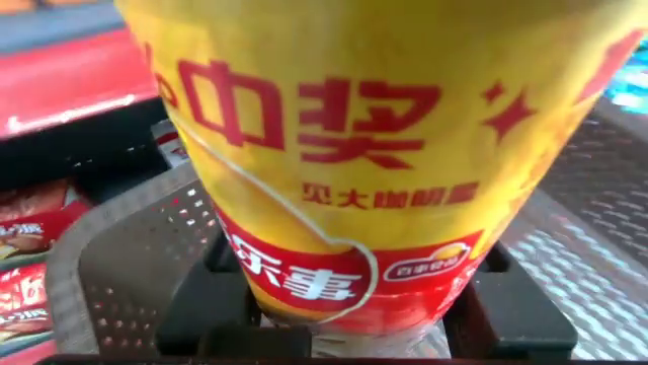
The z-distance from the camera to the point at <154, 312> is 22.7 centimeters.
The Euclidean distance from the point at <148, 334> to the point at <35, 32> measures 19.7 centimeters.
Ranking the point at <148, 334> and the point at <562, 160> by depth, the farther comes out as the point at <562, 160>.
The range from the camera to the point at <107, 26> is 20.3 centimeters.
